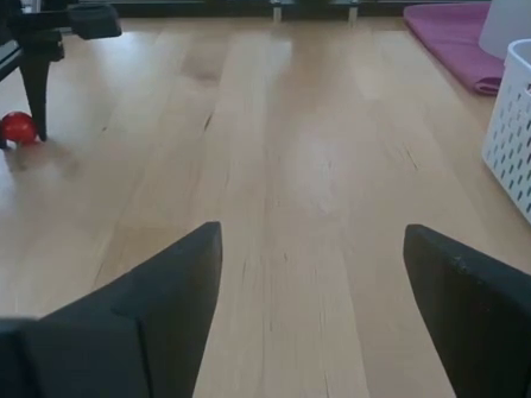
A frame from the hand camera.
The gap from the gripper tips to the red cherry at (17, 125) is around 29.9 centimetres.
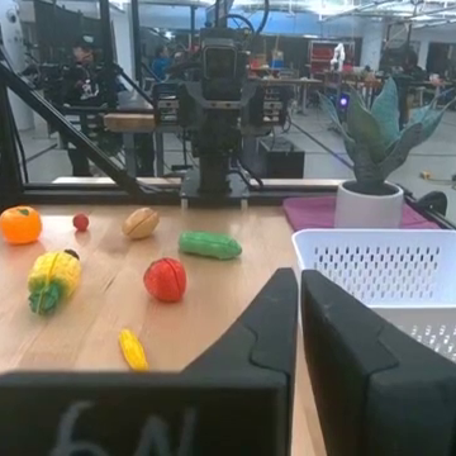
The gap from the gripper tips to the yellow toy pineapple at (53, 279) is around 38.9 centimetres.
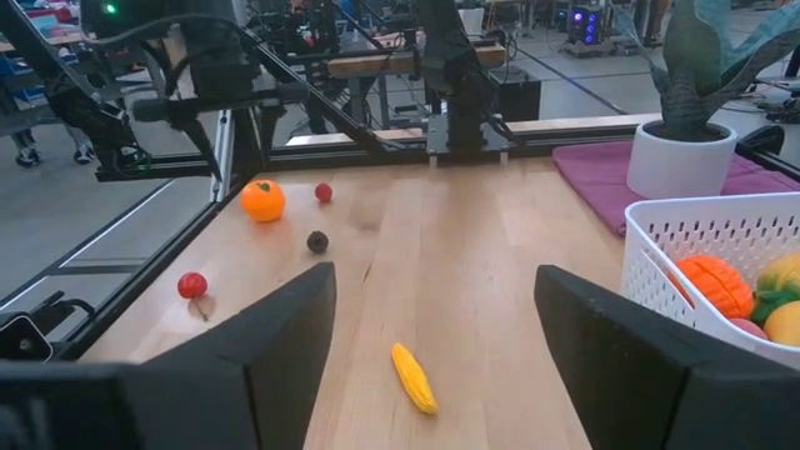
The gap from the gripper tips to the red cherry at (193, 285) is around 35.3 centimetres.
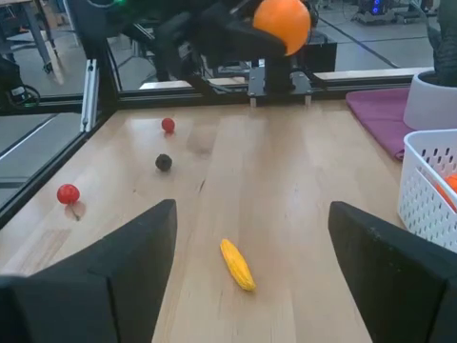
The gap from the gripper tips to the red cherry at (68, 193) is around 34.7 centimetres.
